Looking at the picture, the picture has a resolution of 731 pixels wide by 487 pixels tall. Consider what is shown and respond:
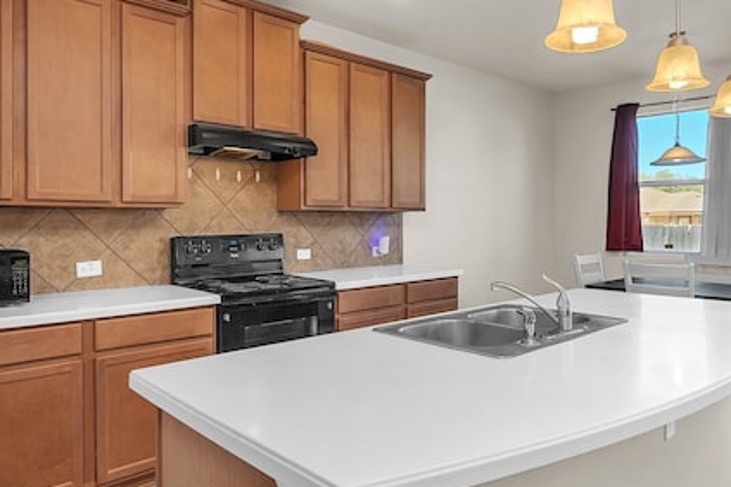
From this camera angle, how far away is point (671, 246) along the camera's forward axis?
5.54m

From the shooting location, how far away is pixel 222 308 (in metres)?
2.92

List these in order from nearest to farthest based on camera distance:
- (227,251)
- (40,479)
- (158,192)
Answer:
1. (40,479)
2. (158,192)
3. (227,251)

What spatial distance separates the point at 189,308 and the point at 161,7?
60.8 inches

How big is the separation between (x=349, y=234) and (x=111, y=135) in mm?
1981

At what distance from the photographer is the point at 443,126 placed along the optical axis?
5128mm

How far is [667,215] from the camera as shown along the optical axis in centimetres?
557

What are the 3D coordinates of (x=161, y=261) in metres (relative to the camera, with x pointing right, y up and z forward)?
(-1.17, -0.10, 3.33)

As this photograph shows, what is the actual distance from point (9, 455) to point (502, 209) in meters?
4.61

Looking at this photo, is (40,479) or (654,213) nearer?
(40,479)

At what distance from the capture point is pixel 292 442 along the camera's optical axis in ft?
3.28

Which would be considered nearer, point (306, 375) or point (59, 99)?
point (306, 375)

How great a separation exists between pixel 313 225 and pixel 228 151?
0.98 meters

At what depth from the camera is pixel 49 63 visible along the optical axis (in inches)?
103

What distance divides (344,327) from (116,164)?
5.14 feet

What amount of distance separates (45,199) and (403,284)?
2174 millimetres

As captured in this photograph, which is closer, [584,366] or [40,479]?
[584,366]

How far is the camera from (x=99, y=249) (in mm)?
3102

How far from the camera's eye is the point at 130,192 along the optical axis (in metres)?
2.89

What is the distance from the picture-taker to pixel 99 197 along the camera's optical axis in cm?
279

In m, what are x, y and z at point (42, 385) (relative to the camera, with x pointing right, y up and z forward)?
(-1.34, -0.59, 2.42)

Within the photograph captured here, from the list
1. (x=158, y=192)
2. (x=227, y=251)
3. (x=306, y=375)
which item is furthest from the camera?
(x=227, y=251)

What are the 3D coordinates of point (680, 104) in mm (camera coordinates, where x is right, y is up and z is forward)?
(2982, 1320, 5378)
